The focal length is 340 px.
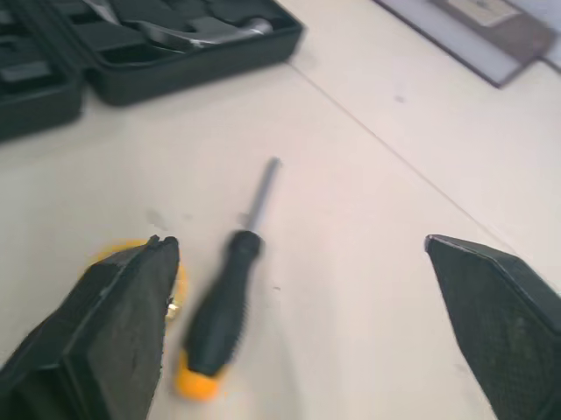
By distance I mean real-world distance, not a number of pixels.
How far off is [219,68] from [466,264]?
0.247 meters

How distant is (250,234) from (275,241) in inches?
1.03

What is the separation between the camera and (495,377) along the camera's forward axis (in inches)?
2.76

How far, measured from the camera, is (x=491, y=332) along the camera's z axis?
0.071 metres

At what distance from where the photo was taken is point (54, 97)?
197 millimetres

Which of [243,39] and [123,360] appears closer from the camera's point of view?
[123,360]

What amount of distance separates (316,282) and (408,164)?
0.140 meters

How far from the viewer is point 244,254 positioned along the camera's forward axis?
6.88 inches

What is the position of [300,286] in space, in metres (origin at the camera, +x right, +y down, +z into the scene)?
(0.010, 0.043, 0.190)

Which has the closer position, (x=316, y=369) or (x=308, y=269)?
(x=316, y=369)

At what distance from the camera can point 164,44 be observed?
25.5 centimetres

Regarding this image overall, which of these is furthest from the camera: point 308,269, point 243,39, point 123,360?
point 243,39

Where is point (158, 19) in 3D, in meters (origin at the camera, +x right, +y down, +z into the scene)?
(-0.095, -0.144, 0.260)

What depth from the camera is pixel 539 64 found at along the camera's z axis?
1.558 feet

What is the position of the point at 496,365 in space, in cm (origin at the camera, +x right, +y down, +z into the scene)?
(4.4, 3.2, 7.0)

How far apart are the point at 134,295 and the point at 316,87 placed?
0.908 feet

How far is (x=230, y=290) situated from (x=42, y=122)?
0.508ft

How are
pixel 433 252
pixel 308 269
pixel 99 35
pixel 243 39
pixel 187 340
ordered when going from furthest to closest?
pixel 243 39 → pixel 99 35 → pixel 308 269 → pixel 187 340 → pixel 433 252

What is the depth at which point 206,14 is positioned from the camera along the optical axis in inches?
11.12

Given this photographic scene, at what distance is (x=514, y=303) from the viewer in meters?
0.063

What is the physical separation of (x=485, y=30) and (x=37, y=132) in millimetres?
462

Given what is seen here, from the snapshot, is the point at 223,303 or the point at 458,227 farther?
the point at 458,227

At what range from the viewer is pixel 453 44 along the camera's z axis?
41.4 centimetres
